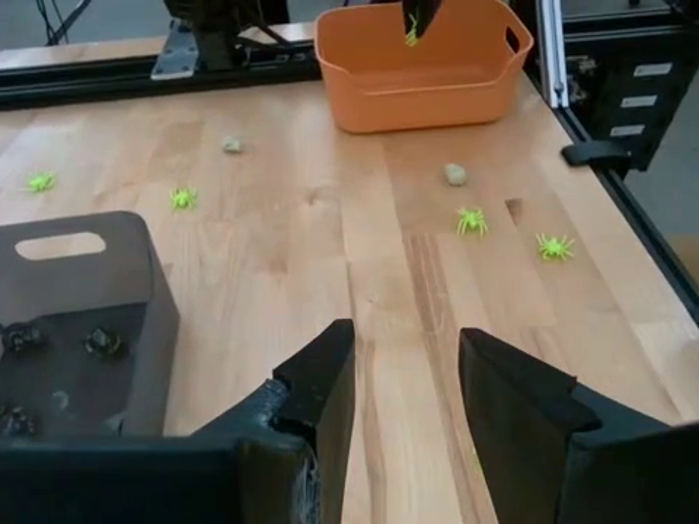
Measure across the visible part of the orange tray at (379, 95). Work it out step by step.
True span ≈ 19.3 cm
Opposite edges: (321, 72), (526, 55)
Apparent span = √((526 − 321)² + (72 − 55)²) = 206 px
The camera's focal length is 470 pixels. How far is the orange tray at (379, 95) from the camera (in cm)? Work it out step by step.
Distance from the camera = focal length × true span / apparent span = 470 × 19.3 / 206 = 44.0 cm
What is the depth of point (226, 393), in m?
0.302
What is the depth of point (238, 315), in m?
0.344
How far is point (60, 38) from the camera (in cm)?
263.9
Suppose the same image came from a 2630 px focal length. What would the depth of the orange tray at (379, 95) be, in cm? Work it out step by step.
Distance from the camera = focal length × true span / apparent span = 2630 × 19.3 / 206 = 246.4 cm
